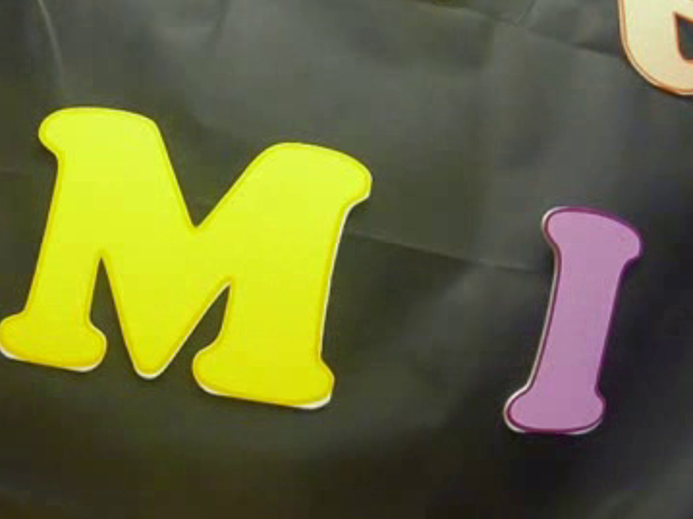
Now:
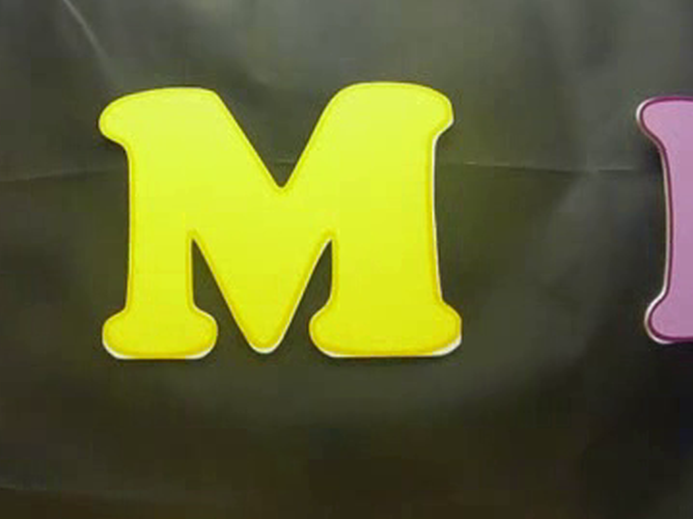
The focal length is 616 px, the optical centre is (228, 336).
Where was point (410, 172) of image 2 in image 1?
[317, 235]
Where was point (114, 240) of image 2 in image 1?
[27, 243]
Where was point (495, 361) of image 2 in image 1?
[357, 422]
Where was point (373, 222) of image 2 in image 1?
[273, 275]
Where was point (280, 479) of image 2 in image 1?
[134, 497]
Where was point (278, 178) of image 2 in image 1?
[195, 217]
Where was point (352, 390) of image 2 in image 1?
[220, 426]
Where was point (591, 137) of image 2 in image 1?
[494, 232]
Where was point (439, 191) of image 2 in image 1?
[340, 258]
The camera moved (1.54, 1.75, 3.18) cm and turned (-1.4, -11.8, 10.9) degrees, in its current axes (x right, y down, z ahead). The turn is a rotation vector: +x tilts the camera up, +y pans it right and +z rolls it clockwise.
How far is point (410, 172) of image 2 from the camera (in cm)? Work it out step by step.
In image 1: (317, 235)
Lens distortion: too large to triangulate
Depth by eye ≈ 58.9 cm
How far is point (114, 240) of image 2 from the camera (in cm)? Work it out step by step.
In image 1: (27, 243)
Lens distortion: too large to triangulate
Depth by eye ≈ 64.1 cm
